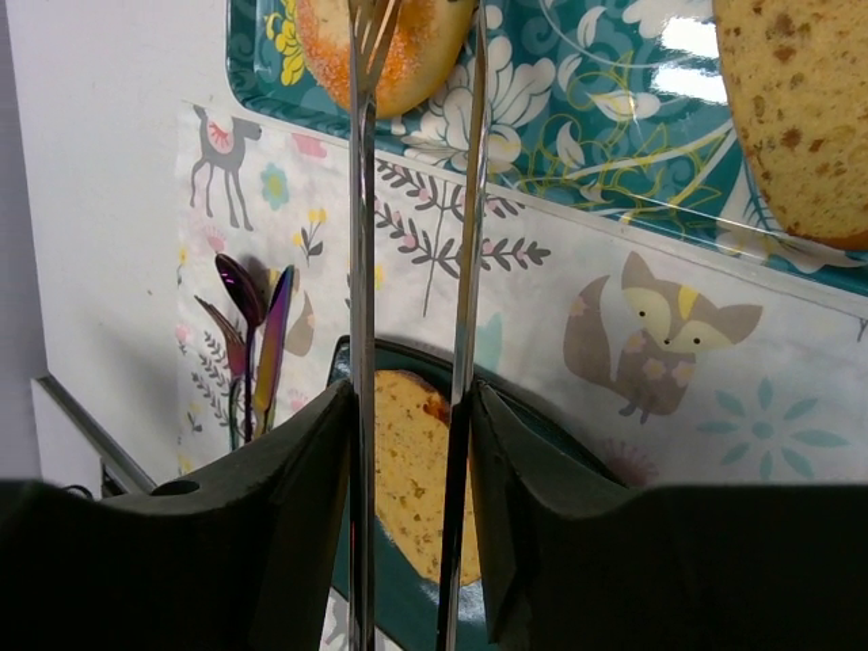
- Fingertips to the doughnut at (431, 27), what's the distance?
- Roughly 14.0cm
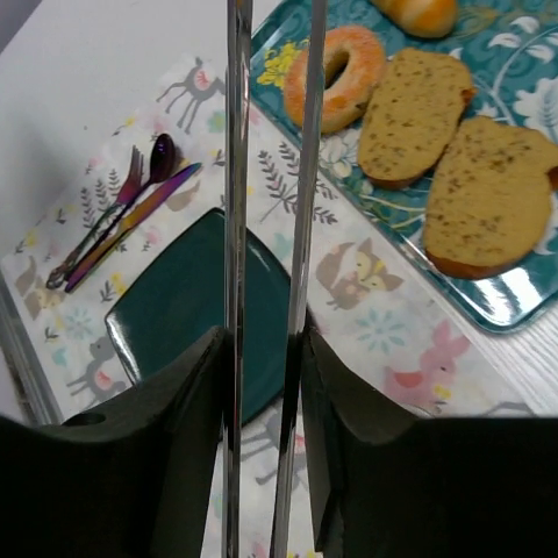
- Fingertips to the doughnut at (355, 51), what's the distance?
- Roughly 32.1cm
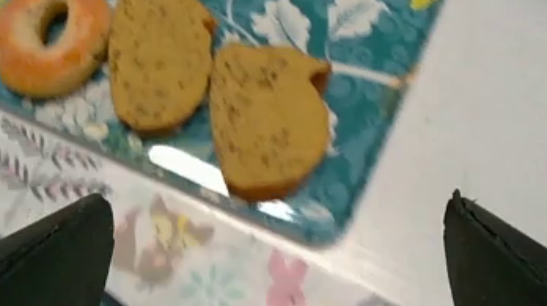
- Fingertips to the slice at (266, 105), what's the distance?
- Roughly 29.8cm
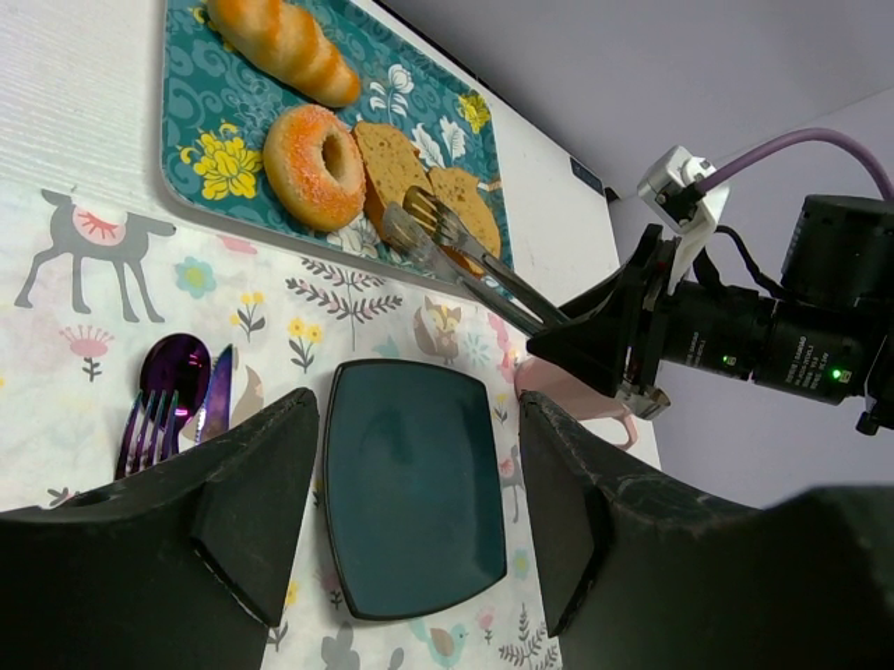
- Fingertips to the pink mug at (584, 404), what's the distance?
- Roughly 40.1cm
